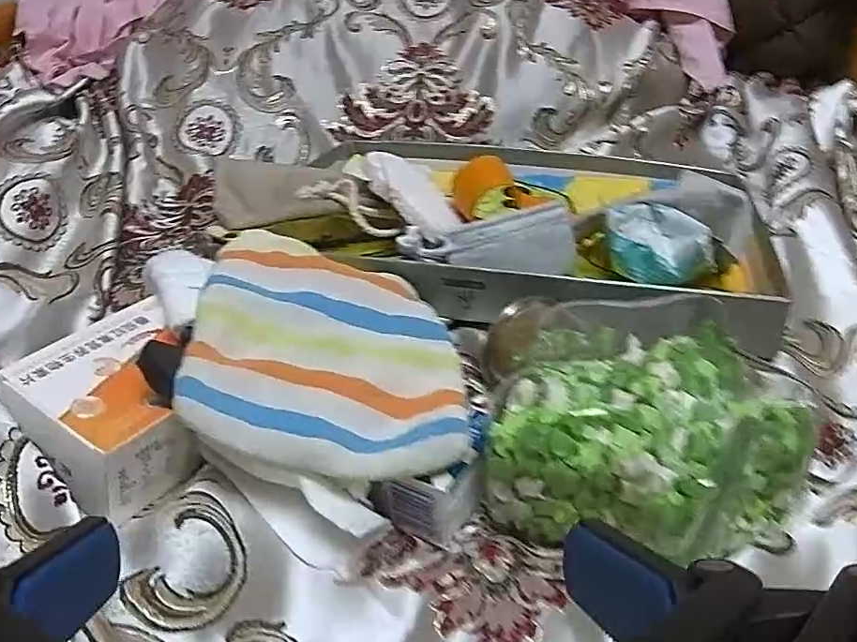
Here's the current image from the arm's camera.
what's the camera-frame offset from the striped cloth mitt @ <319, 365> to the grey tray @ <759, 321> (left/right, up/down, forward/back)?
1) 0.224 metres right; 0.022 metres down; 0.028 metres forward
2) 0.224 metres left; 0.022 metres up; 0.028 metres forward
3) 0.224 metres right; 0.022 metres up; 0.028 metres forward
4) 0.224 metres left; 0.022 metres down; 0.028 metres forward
3

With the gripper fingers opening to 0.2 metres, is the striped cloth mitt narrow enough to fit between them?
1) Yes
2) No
1

